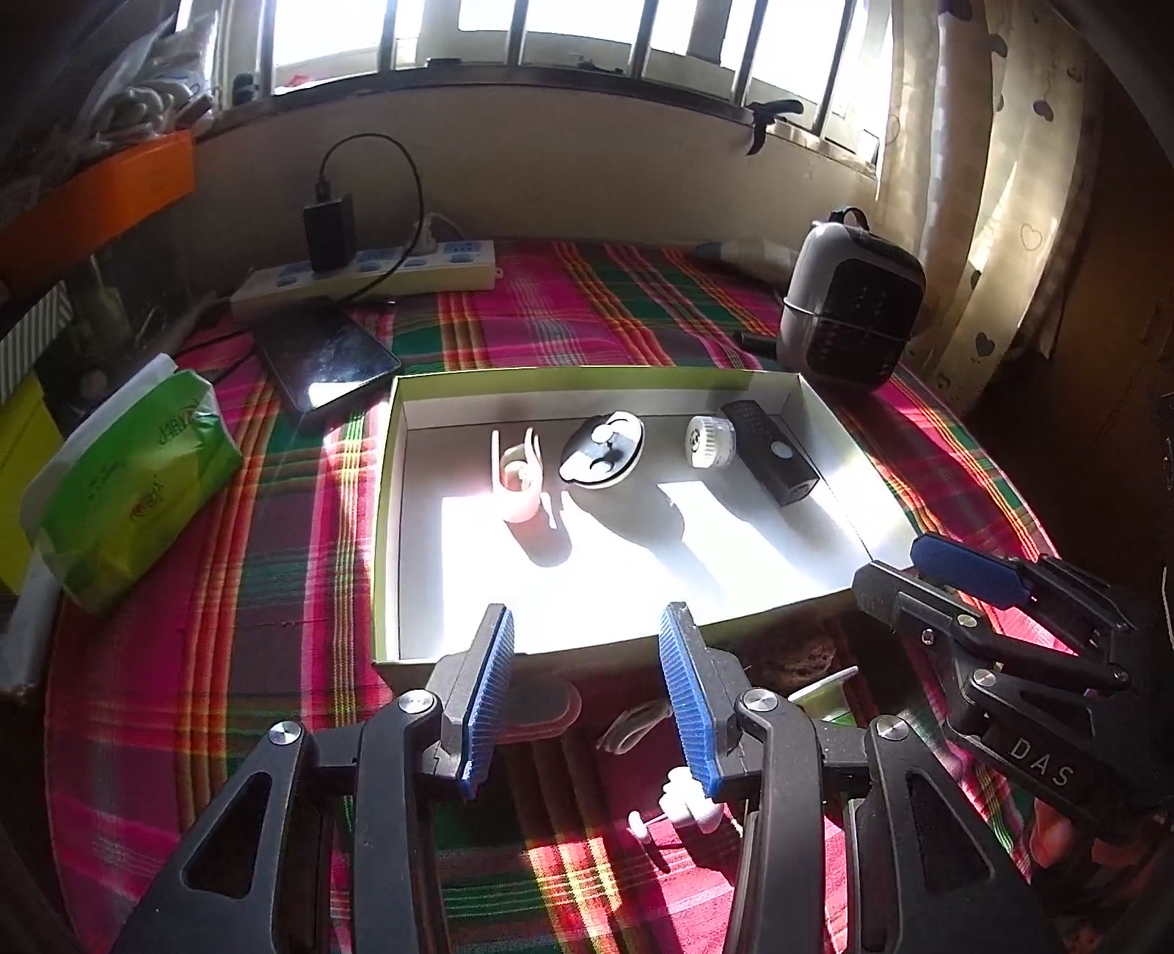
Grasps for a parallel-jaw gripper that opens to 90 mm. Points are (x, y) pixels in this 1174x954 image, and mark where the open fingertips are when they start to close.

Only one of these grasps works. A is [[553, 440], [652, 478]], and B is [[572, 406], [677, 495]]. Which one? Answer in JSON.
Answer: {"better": "A", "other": "blocked"}

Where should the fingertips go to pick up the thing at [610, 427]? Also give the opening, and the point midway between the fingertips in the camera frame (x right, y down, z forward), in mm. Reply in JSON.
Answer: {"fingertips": [[548, 437], [656, 483]], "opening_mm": 60, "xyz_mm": [7, -20, 226]}

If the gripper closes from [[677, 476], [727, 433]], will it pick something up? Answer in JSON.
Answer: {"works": false, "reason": "blocked"}

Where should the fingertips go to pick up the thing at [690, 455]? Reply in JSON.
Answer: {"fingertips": [[669, 454], [738, 456]]}

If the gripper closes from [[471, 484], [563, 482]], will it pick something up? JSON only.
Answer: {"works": true}

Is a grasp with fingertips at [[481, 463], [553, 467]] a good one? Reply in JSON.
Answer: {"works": true}

